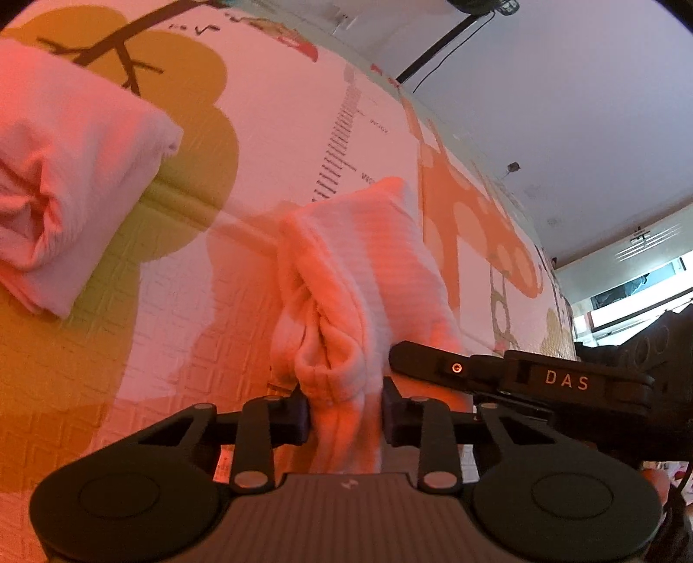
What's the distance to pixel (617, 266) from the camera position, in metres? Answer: 2.272 metres.
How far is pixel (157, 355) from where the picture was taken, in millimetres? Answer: 138 millimetres.
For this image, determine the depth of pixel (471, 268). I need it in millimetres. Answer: 371 millimetres.
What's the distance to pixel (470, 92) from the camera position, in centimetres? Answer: 132.6 centimetres.
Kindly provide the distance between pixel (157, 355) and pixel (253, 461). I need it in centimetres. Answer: 10.4 centimetres.
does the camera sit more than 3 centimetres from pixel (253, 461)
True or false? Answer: True.
